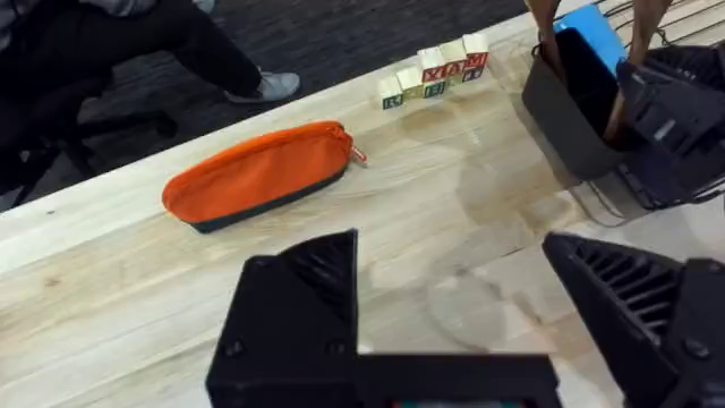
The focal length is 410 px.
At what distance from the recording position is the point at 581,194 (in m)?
0.532

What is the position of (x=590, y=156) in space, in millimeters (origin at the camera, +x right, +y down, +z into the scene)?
(251, -55, 447)

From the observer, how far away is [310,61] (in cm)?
164.8

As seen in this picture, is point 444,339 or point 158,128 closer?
point 444,339

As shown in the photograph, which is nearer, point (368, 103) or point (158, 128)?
point (368, 103)

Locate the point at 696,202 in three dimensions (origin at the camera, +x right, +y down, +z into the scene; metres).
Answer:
(0.384, -0.007, 0.470)

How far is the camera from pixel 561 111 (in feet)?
1.514

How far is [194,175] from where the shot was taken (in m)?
0.461

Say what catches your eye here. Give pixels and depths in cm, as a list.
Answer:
- holder [583,96]: 44.9 cm

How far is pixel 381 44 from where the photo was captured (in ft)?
5.453

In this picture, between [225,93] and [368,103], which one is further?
[225,93]

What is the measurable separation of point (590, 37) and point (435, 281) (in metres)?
0.348

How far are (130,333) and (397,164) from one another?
39.6 centimetres

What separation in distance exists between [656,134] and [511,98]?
0.265 metres

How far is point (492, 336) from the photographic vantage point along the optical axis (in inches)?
19.04

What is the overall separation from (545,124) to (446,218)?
0.165 meters

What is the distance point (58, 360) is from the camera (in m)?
0.498

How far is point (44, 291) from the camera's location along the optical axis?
1.724ft
